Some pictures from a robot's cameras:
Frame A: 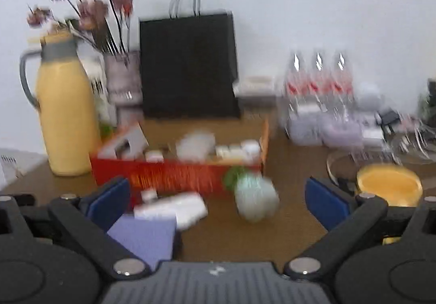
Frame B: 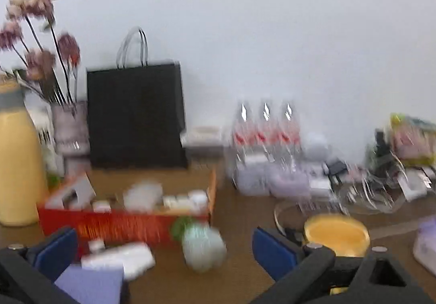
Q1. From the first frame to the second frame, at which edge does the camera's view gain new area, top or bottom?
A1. Top.

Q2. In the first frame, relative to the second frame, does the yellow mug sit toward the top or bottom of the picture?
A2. Top.

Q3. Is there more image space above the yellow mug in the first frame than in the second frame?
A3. No.

